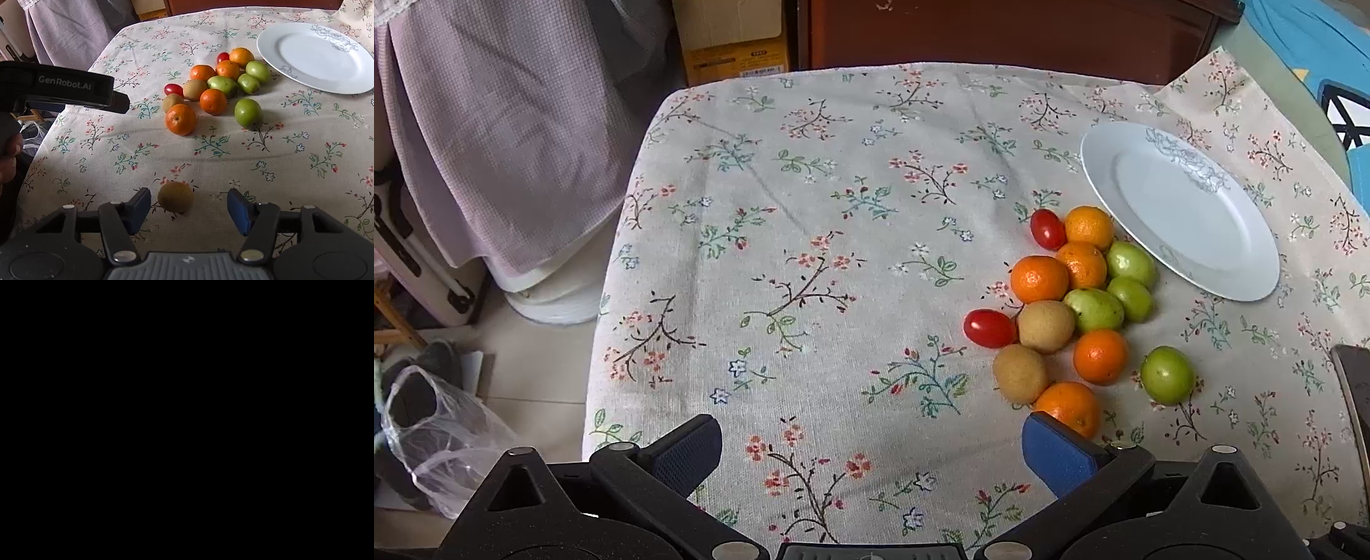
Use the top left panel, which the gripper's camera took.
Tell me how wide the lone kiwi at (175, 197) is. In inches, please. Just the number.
1.0
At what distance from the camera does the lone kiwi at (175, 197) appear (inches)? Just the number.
5.8
